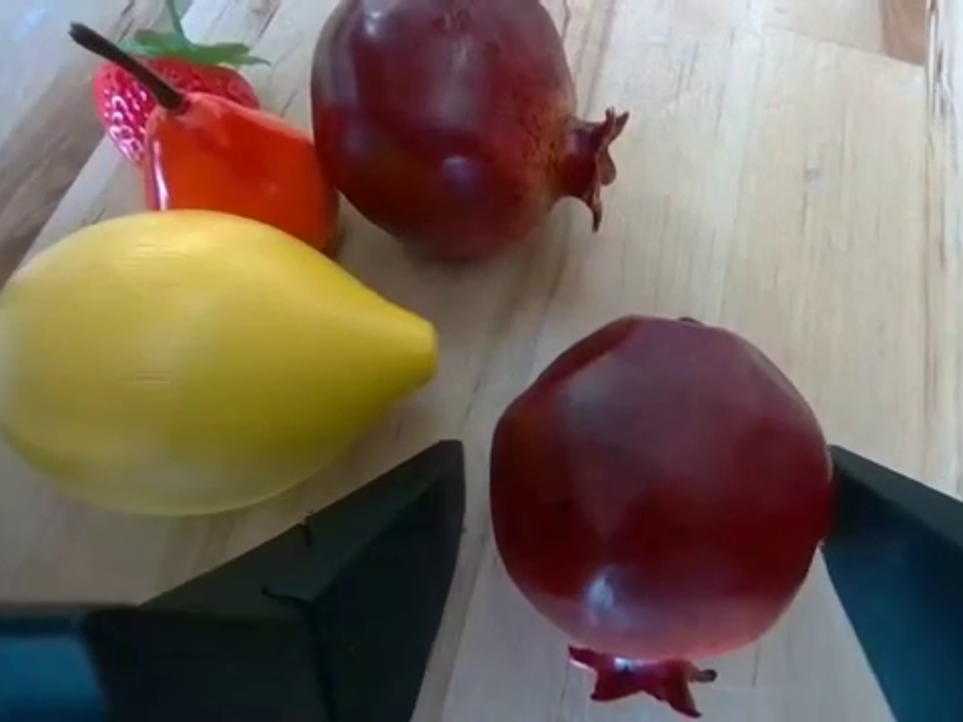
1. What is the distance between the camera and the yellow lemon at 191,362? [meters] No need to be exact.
Approximately 0.09 meters.
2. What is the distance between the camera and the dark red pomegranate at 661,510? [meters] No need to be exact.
Approximately 0.08 meters.
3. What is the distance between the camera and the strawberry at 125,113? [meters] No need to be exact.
Approximately 0.12 meters.
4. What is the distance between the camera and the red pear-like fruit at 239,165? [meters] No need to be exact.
Approximately 0.11 meters.
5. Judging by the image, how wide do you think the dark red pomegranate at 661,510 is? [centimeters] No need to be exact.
Around 5 centimeters, I'd say.
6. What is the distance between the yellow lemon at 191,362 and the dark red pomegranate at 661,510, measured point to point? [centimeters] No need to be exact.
Just about 7 centimeters.
